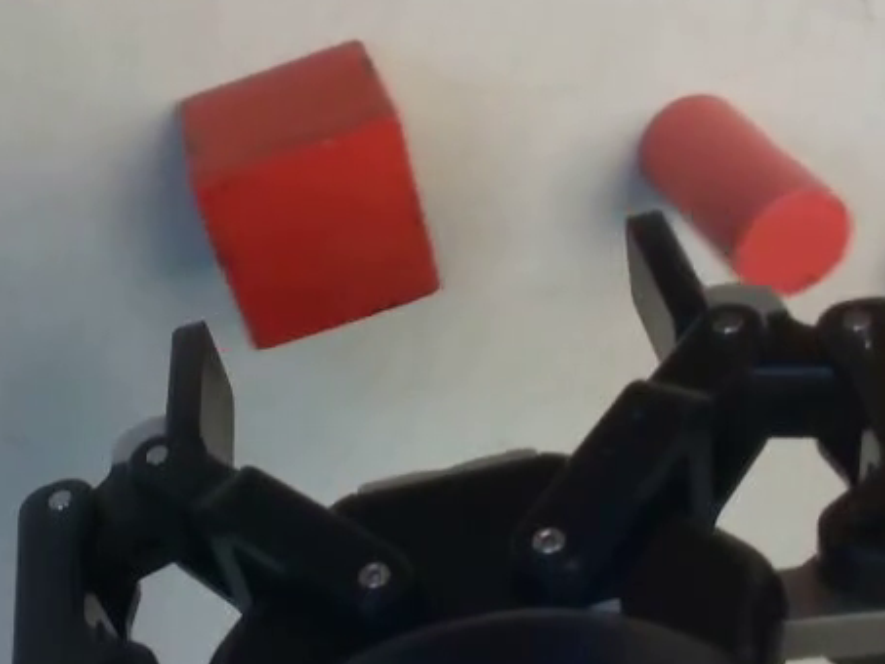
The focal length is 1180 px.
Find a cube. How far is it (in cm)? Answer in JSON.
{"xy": [311, 192], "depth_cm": 26.7}
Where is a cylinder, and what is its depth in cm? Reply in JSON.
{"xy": [739, 192], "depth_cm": 28.0}
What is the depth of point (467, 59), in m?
0.303
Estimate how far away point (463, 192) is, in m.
0.325
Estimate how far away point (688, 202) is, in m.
0.300
